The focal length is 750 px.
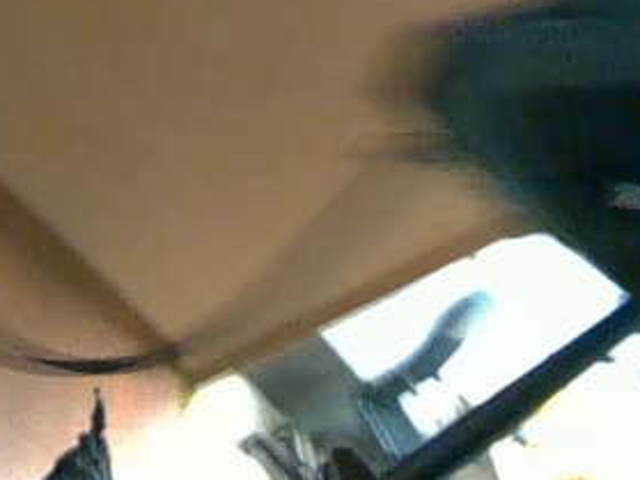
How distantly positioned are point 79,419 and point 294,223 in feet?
1.08

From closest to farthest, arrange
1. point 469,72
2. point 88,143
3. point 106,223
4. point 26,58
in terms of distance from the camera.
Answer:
point 469,72, point 26,58, point 88,143, point 106,223

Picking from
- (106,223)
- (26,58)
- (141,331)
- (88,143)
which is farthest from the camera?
(141,331)

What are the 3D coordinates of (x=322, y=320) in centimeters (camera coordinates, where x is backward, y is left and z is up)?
(-96.2, 0.0, -10.2)

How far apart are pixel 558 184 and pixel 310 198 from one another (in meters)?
0.72

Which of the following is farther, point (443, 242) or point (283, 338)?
point (283, 338)

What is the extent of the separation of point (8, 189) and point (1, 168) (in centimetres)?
2.7

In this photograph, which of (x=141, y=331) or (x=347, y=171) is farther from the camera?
(x=141, y=331)

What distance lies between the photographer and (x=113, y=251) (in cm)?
88.7

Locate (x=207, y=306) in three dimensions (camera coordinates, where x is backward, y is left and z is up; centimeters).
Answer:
(-94.2, 14.5, -8.4)

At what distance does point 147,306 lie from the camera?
935 millimetres

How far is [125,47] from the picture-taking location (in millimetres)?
754

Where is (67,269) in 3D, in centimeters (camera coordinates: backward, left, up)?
(-85.3, 29.8, -3.5)

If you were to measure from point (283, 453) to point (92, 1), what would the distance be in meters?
2.48

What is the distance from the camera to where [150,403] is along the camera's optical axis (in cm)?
86.4

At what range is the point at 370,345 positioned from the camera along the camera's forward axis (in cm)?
303.4

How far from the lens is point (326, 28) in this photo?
764 millimetres

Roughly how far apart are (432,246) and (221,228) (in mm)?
253

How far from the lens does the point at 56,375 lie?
73.6cm

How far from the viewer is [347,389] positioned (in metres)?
3.13

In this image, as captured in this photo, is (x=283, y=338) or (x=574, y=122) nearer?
(x=574, y=122)

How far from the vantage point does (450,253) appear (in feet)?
3.03

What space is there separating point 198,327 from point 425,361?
1.81 meters
